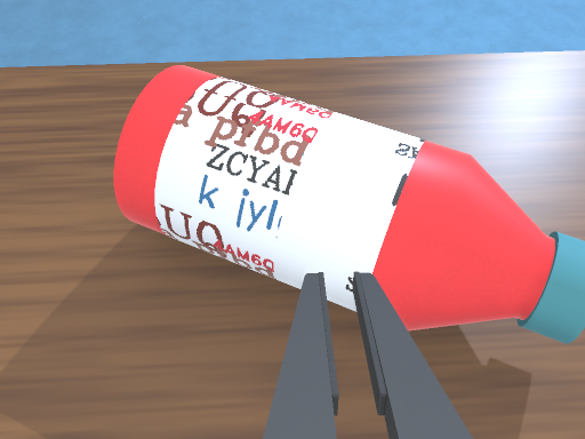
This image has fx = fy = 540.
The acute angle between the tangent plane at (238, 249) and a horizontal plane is 88 degrees.
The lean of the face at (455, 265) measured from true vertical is 37 degrees.
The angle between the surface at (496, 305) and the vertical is 12 degrees.
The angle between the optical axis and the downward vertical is 36 degrees.
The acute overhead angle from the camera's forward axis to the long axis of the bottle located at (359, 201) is 67 degrees.
